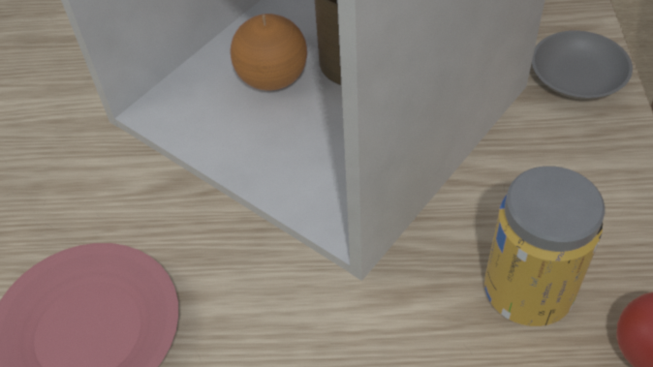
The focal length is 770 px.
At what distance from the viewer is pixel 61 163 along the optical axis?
0.696m

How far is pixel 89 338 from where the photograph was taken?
1.902 feet

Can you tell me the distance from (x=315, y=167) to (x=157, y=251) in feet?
0.497

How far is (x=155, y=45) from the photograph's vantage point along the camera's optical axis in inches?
27.97

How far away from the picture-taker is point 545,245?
0.490 m

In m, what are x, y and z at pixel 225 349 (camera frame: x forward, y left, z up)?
(0.573, 0.076, -0.124)

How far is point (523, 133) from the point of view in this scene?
691 millimetres

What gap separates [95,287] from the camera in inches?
23.93

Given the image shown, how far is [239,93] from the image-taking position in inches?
28.53

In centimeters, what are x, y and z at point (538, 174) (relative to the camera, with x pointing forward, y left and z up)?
(51.6, -14.2, 0.6)

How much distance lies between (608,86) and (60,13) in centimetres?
57.3

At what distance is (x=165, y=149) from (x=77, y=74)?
15.8 centimetres

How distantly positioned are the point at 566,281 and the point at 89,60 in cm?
42.8

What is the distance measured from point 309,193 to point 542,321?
0.213 metres

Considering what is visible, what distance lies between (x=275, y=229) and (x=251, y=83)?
0.475 ft

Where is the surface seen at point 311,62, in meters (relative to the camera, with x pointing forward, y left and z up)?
(0.746, 0.015, 0.118)

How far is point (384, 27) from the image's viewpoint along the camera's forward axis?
0.429 meters

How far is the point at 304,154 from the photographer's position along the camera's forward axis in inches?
26.52
